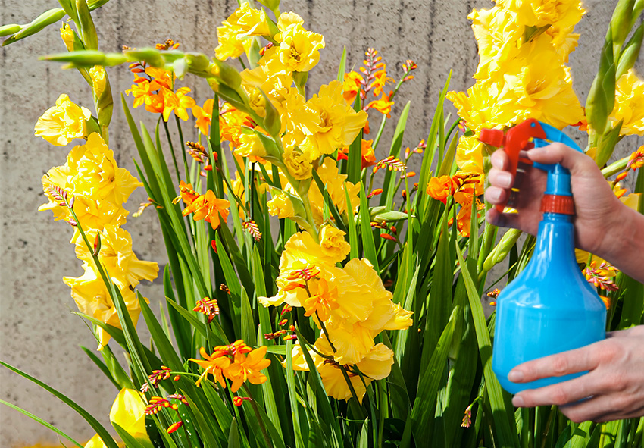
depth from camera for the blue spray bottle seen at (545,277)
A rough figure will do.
551 millimetres
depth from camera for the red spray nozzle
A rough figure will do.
603 millimetres
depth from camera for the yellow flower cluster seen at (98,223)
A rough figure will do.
761 millimetres
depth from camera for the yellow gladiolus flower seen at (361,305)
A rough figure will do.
601 millimetres
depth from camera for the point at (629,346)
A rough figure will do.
543 millimetres
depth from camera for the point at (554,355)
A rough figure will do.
531 millimetres
